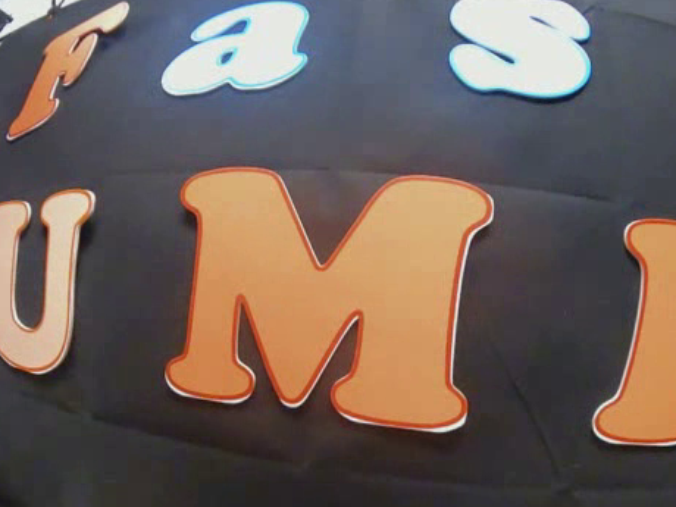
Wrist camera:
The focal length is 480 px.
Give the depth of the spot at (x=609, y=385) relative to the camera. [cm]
Approximately 45.7 cm.
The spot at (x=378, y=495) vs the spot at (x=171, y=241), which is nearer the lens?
The closer one is the spot at (x=378, y=495).
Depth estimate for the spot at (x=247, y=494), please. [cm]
Depth: 51.6 cm.
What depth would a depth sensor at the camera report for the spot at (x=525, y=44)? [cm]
54.4 cm or so.
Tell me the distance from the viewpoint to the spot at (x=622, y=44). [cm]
51.4 cm from the camera.
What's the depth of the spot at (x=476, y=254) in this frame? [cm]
About 50.1 cm from the camera.
